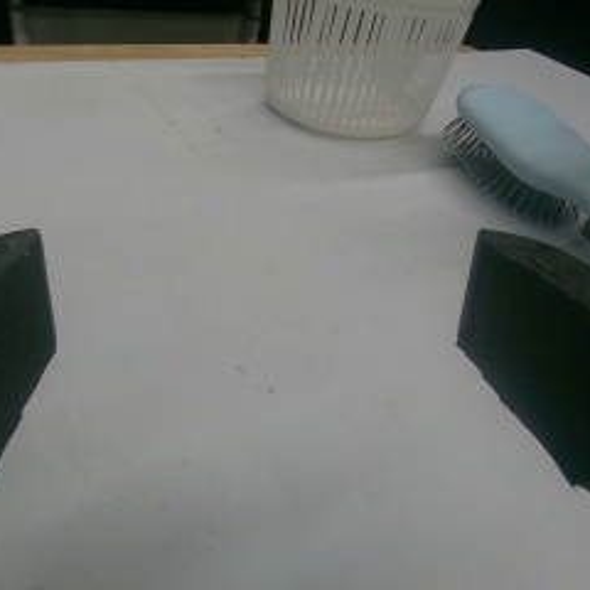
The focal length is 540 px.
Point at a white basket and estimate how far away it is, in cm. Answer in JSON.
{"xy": [362, 52], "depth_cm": 32.9}
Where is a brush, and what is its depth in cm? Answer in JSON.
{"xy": [532, 165], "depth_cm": 30.1}
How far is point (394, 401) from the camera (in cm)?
19.6
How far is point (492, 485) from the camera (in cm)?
17.5
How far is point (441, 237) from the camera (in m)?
0.29
